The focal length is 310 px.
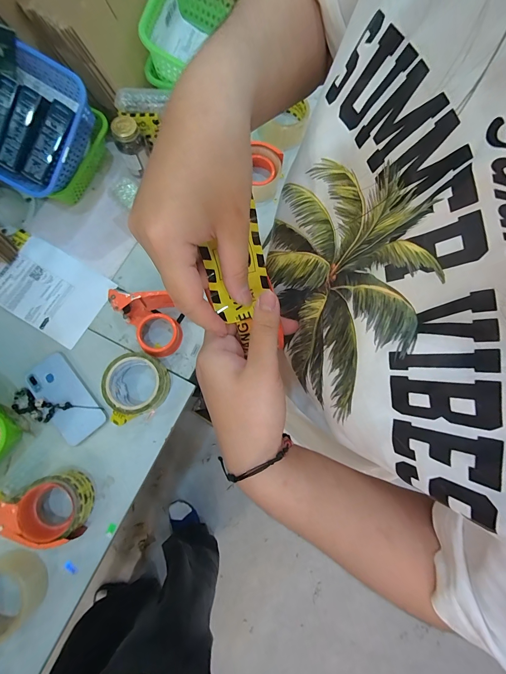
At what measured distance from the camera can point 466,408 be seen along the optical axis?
0.139 meters

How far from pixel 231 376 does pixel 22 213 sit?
24.85 inches

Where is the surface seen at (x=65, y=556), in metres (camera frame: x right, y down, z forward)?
(-0.300, 0.352, 0.489)

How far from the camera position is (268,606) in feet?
3.601

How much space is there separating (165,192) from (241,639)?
1432 mm

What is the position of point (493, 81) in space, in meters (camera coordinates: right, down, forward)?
(0.113, -0.120, 0.144)

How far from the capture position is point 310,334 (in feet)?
0.744

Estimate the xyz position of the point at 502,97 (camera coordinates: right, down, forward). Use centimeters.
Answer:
(11.5, -11.0, 14.0)

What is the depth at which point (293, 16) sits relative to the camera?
22.1 centimetres

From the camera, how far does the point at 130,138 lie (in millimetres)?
542

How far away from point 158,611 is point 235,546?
608mm

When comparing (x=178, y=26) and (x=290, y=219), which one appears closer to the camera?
(x=290, y=219)

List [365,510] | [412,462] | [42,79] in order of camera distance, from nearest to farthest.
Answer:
[412,462]
[365,510]
[42,79]

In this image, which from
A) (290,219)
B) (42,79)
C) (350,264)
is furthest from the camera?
(42,79)

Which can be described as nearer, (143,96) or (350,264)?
(350,264)

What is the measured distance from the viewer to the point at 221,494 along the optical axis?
118.7 centimetres

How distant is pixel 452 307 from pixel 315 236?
0.391 ft

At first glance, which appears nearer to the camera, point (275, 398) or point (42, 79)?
point (275, 398)

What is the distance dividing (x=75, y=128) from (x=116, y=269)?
22.6 centimetres

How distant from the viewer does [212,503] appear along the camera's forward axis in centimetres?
117.2

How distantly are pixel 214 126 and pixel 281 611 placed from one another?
144.6 cm

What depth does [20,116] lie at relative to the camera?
0.461 m

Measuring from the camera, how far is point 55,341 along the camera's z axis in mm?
553
